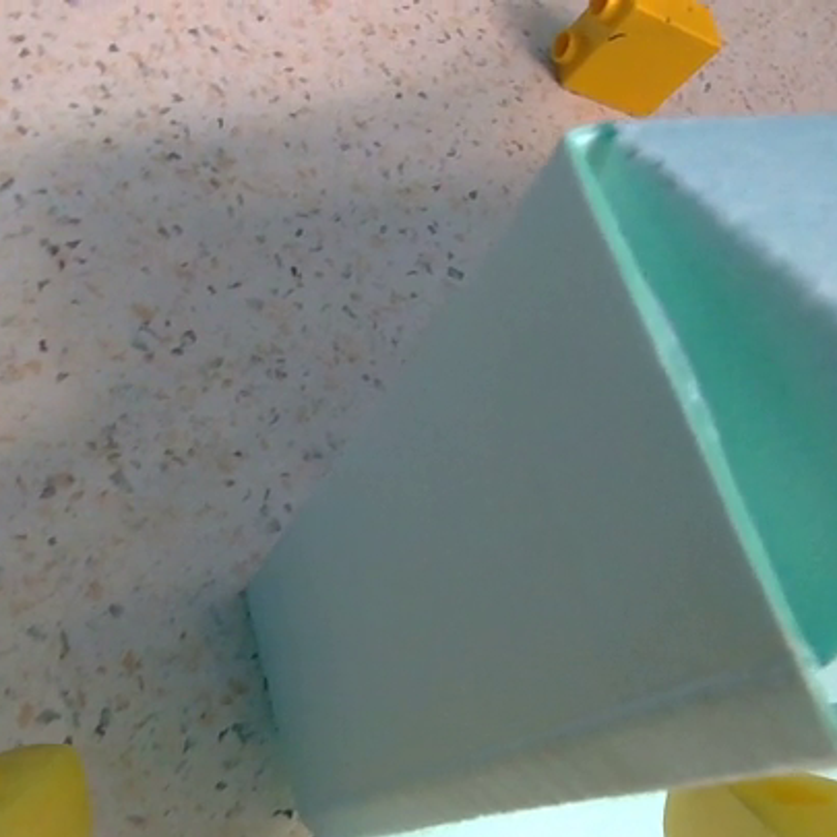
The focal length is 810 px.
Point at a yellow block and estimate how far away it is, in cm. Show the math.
Pixel: (635, 46)
Opposite edges: (552, 58), (709, 58)
Size in the image = 709 - 552 = 157 px
True size ≈ 4.9 cm
Depth = focal length · true size / size in the image = 810 · 4.9 / 157 = 25.3 cm
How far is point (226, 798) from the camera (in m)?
0.130
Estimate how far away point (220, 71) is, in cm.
18.1
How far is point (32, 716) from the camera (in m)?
0.120
